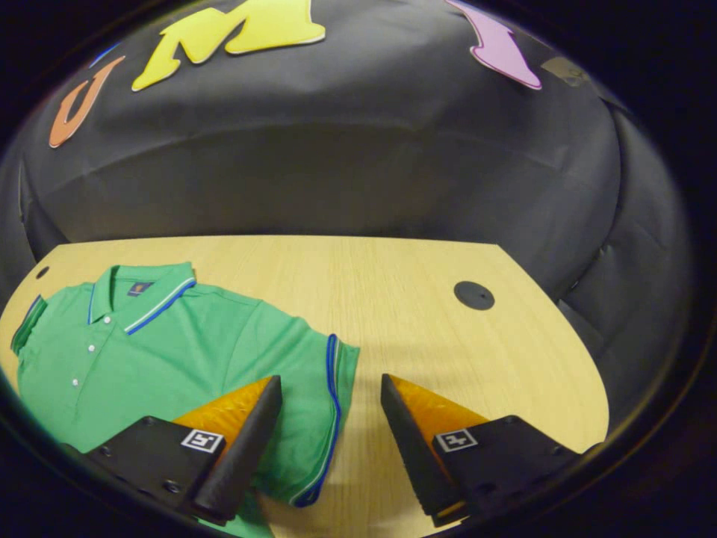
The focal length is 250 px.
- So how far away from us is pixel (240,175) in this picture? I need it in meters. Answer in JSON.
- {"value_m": 0.284}
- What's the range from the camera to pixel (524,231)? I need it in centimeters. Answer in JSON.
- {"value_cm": 35.6}
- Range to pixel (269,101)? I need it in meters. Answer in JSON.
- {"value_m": 0.214}
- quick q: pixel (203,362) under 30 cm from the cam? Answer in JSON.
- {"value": true}
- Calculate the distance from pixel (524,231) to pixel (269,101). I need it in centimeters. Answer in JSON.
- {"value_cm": 46.9}
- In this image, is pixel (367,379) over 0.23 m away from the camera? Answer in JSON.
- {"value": false}
